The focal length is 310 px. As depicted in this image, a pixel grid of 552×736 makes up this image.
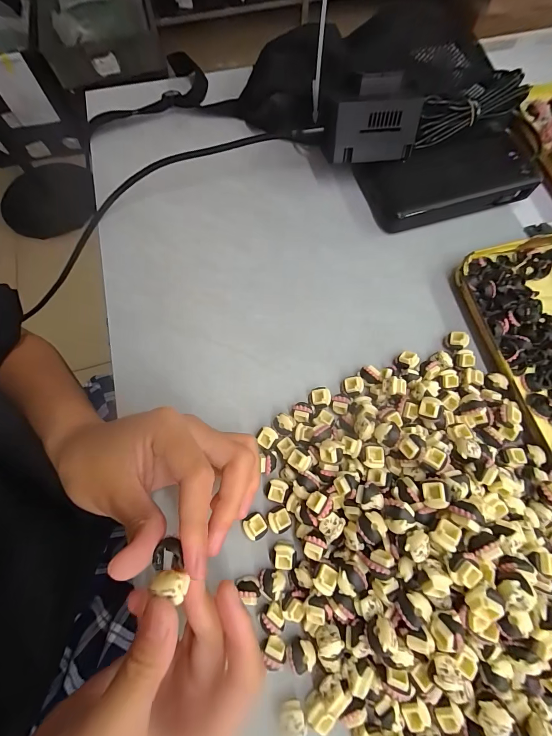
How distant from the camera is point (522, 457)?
22.1cm

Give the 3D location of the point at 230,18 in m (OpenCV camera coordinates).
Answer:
(-0.238, -1.845, 1.638)

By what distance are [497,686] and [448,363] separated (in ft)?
0.636

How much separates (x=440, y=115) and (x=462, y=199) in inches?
3.41

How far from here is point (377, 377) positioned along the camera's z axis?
24.2cm

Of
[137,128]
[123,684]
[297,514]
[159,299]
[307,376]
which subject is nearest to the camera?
[123,684]

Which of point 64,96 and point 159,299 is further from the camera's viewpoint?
point 64,96

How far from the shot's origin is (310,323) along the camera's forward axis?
0.273 meters

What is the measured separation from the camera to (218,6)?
5.287 ft

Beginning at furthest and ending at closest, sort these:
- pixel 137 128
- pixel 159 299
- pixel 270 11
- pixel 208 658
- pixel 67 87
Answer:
1. pixel 270 11
2. pixel 67 87
3. pixel 137 128
4. pixel 159 299
5. pixel 208 658

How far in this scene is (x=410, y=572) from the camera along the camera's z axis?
0.570 ft

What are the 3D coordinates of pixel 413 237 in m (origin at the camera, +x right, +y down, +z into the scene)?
(0.132, -0.126, 0.300)

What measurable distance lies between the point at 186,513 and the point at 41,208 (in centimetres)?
154.3

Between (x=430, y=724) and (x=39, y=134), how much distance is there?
200.7cm

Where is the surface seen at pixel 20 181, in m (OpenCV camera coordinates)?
(-0.979, -0.714, 1.190)

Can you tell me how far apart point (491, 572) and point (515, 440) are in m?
0.109

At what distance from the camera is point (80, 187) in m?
1.331

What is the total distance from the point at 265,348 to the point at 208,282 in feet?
0.273

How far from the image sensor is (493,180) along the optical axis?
11.55 inches

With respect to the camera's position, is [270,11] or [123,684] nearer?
[123,684]

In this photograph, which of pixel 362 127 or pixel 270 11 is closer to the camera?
pixel 362 127

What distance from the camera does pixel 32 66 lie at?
3.665 feet

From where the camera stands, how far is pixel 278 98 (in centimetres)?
31.2
